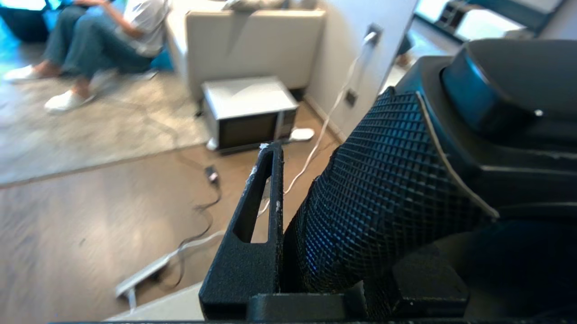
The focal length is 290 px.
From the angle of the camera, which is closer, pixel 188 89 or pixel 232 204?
pixel 232 204

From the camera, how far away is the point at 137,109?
1.98m

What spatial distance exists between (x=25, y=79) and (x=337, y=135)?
215.7 cm

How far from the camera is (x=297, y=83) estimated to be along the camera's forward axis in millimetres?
2203

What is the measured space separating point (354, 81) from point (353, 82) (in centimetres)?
1.1

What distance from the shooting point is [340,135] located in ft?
6.65

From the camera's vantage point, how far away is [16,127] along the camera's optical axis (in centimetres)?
166.2

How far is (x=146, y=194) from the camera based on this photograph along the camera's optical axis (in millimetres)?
1531

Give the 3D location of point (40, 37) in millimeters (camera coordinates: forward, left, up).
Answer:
(2053, 1760, 904)

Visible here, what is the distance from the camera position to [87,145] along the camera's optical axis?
167.2cm

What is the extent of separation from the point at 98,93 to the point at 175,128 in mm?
632

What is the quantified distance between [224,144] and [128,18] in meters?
1.07

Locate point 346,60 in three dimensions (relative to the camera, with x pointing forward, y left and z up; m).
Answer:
(1.793, -0.355, 0.646)

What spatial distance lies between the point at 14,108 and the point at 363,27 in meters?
2.13

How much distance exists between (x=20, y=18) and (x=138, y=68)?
28.75 inches

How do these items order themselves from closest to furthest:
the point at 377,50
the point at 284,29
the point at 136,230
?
1. the point at 136,230
2. the point at 377,50
3. the point at 284,29

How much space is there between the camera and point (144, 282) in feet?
4.02

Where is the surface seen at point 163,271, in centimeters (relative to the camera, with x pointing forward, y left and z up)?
(127.3, 54.9, -46.9)

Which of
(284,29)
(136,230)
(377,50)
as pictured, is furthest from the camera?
(284,29)

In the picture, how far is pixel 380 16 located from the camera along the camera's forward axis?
4.860 ft

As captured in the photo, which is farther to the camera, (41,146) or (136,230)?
(41,146)

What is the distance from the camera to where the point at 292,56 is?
2.00 metres

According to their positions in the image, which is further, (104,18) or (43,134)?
(104,18)
